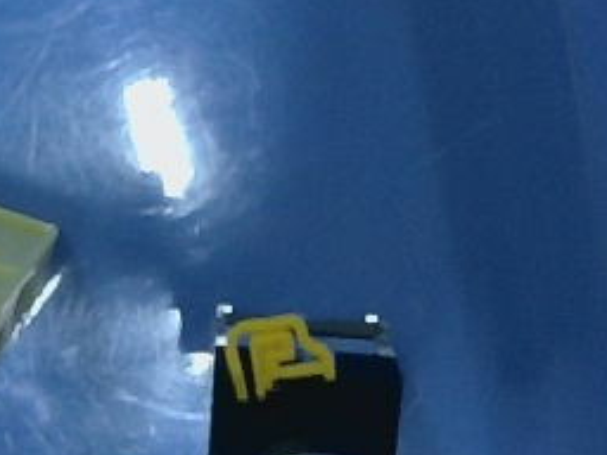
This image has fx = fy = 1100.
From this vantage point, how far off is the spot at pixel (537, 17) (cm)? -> 19.0 centimetres
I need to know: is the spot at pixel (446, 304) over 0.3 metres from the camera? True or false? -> false
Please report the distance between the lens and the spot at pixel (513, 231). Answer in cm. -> 19.9 centimetres
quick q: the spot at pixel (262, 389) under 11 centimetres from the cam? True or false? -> false
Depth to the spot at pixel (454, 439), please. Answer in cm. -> 20.8 centimetres
